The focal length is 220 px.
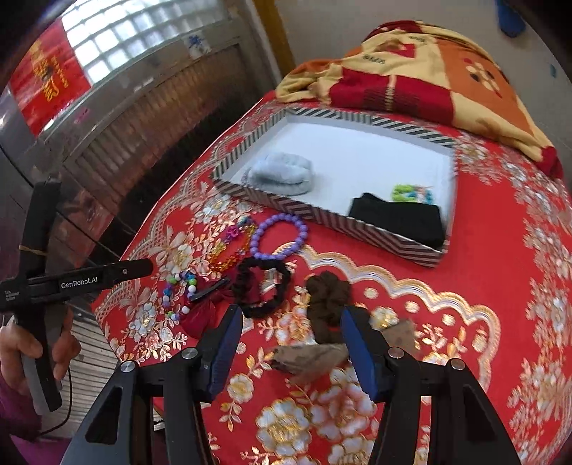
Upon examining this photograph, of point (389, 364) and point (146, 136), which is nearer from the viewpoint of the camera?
point (389, 364)

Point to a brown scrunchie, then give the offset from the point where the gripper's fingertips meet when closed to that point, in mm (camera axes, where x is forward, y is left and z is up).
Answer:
(327,300), offset (64, -34, -6)

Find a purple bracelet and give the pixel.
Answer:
[278, 236]

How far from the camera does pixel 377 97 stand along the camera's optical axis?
1.106 feet

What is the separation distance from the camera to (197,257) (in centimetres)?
28.6

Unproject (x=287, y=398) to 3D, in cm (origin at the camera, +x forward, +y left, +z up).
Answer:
(17.6, 0.0, -13.6)

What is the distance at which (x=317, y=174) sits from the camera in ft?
0.994

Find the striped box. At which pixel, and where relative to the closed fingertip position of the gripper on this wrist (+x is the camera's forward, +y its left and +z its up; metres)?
(321,215), offset (0.106, -0.036, 0.078)

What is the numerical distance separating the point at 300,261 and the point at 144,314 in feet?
0.777

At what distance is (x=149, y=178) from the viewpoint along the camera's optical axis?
17.60 inches

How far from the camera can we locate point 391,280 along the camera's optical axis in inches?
8.12

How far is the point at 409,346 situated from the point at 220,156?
1.473 feet

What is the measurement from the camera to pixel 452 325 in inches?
6.52

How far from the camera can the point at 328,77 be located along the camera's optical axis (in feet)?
1.292

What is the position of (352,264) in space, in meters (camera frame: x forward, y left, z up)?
(0.227, -0.068, -0.011)

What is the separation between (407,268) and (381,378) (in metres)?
0.170

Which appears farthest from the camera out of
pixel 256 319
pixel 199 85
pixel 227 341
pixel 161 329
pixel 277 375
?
pixel 199 85

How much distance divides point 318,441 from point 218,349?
15.7cm

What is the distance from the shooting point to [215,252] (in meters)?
0.277

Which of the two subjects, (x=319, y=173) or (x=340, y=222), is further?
(x=319, y=173)
